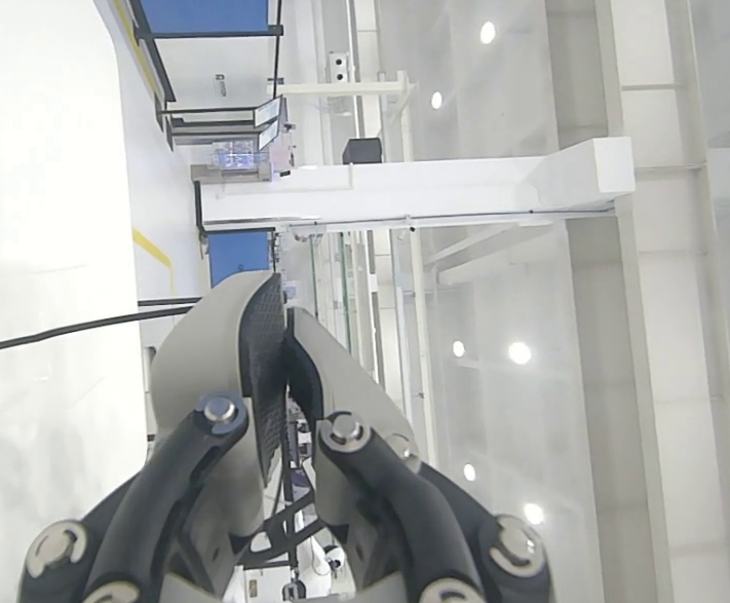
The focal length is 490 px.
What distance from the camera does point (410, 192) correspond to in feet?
14.616

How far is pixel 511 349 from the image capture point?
16.226ft

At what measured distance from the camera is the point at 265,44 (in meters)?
3.027

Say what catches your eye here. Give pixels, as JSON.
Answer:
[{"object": "zip tie", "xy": [67, 330]}]

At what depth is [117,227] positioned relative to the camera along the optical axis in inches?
20.73

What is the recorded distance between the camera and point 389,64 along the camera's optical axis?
606.9 centimetres

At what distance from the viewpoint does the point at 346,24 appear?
6178 mm

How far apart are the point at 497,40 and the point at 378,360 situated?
364.3 centimetres

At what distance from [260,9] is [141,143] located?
106.9 cm

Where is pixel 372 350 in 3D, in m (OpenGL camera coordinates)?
(0.063, -0.637, -5.986)

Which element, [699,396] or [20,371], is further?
[699,396]

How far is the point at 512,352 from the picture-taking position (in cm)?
495.0

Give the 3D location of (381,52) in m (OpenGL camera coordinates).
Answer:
(0.175, 3.181, -6.067)

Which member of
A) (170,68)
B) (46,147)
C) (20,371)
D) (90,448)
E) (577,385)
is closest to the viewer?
(20,371)

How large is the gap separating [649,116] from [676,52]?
501mm

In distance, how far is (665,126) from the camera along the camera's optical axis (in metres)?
3.872

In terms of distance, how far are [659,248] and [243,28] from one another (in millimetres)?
3434

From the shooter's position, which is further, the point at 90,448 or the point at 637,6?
the point at 637,6
